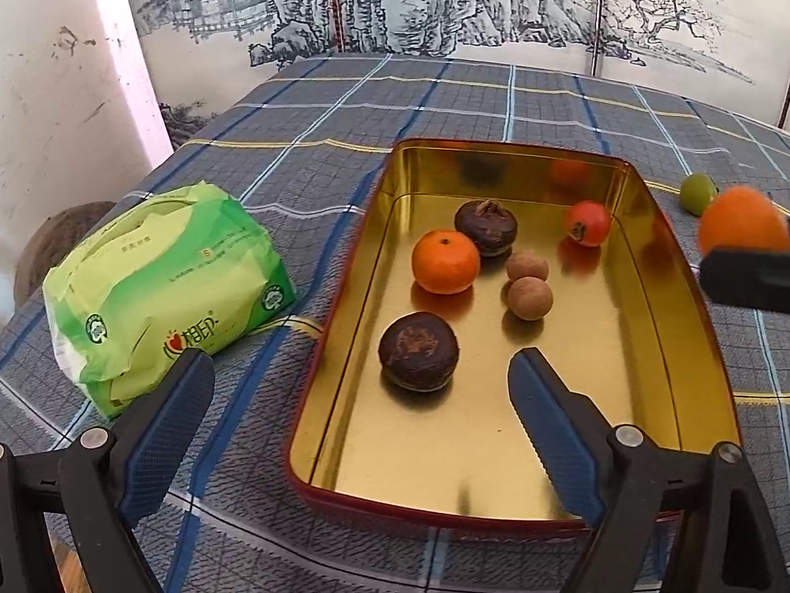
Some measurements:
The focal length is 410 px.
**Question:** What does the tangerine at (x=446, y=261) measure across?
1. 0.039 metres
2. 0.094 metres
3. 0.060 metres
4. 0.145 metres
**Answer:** 1

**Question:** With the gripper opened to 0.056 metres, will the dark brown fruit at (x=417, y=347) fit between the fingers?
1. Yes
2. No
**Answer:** 1

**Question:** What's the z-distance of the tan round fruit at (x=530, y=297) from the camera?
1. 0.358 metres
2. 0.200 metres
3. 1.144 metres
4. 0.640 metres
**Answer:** 2

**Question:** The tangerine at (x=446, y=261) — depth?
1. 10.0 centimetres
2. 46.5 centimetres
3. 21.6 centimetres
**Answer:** 3

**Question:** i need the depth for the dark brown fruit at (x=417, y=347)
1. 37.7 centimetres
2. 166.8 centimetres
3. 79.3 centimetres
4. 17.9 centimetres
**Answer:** 4

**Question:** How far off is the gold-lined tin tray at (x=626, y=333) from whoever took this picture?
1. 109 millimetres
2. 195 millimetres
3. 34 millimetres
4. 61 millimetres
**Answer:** 2

